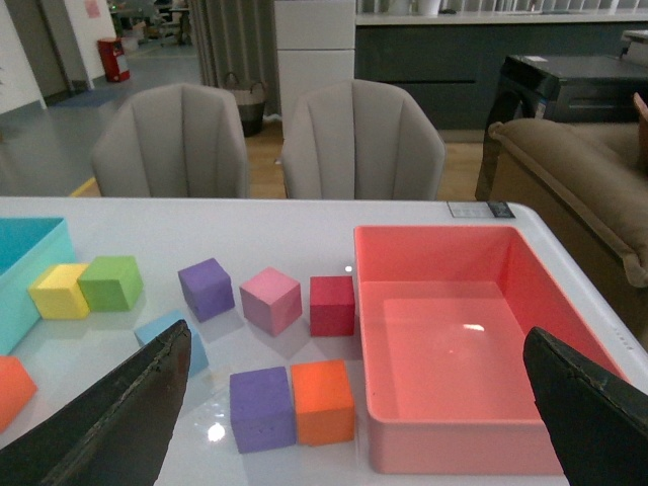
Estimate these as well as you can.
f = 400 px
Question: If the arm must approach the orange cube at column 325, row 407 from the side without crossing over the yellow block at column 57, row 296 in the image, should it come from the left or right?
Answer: right

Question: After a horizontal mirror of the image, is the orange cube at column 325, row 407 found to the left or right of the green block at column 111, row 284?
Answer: left

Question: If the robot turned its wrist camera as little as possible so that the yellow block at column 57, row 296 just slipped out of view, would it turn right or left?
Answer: right

